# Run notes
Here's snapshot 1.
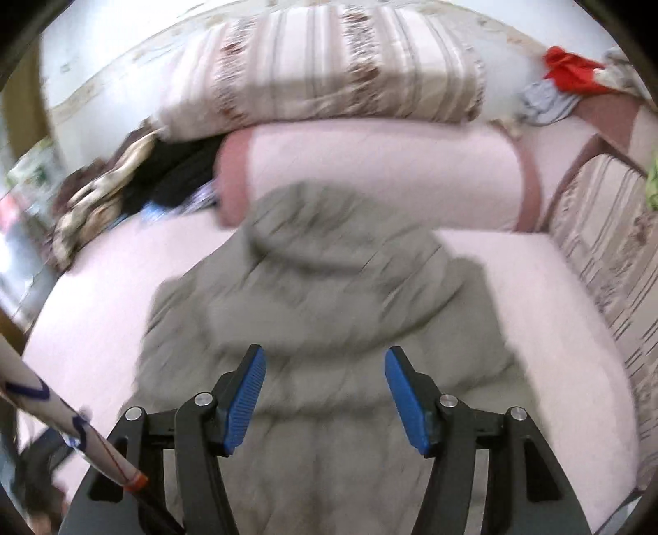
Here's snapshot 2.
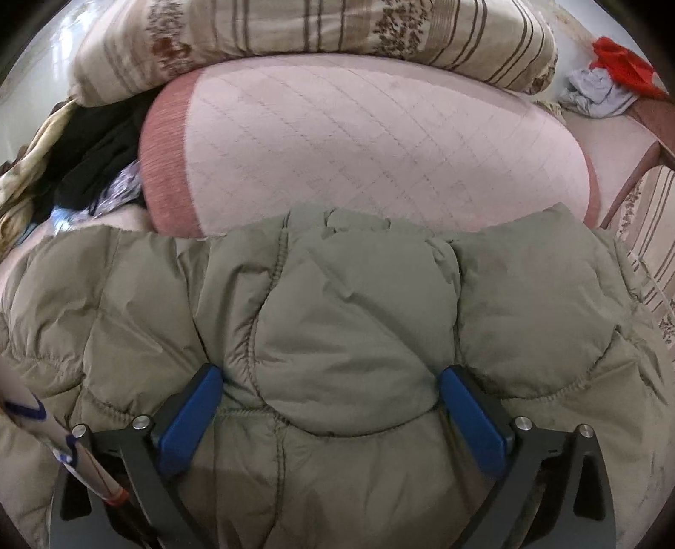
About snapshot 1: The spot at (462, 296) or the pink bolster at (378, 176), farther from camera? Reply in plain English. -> I'd go with the pink bolster at (378, 176).
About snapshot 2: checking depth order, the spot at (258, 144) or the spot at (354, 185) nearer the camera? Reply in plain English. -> The spot at (258, 144) is closest.
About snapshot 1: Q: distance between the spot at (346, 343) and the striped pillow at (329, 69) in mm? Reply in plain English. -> It comes to 477 mm.
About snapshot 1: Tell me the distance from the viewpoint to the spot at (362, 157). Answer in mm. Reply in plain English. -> 443 mm.
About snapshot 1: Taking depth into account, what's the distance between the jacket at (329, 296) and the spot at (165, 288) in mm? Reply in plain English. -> About 198 mm, straight-line.
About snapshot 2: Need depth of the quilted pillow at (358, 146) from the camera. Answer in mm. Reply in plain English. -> It's about 249 mm away.
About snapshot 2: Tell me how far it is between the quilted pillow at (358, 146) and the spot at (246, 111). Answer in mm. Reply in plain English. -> Straight line: 125 mm.
